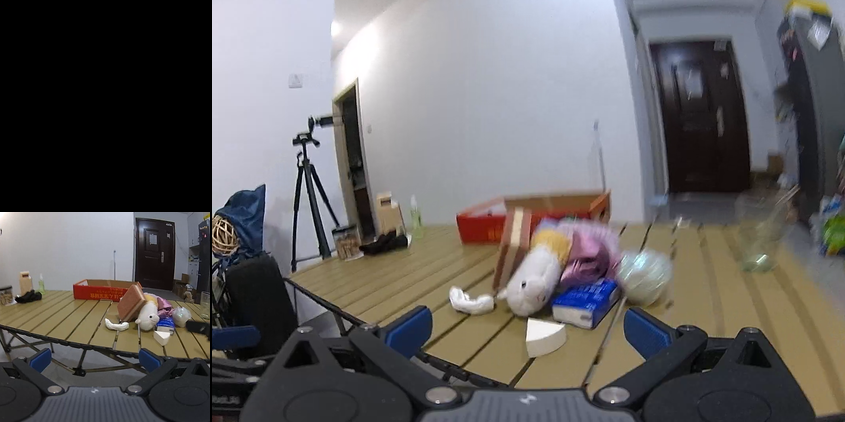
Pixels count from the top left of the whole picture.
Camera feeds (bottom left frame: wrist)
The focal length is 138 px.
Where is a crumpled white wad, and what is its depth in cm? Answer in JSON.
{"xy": [116, 325], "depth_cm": 37.1}
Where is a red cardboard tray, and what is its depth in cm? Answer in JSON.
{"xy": [106, 290], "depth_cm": 62.9}
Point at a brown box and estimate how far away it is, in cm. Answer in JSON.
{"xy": [131, 304], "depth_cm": 38.9}
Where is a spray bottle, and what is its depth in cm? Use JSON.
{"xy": [41, 286], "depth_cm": 79.5}
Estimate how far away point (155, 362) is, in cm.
9.7
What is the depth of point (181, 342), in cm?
31.7
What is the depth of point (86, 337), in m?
0.35
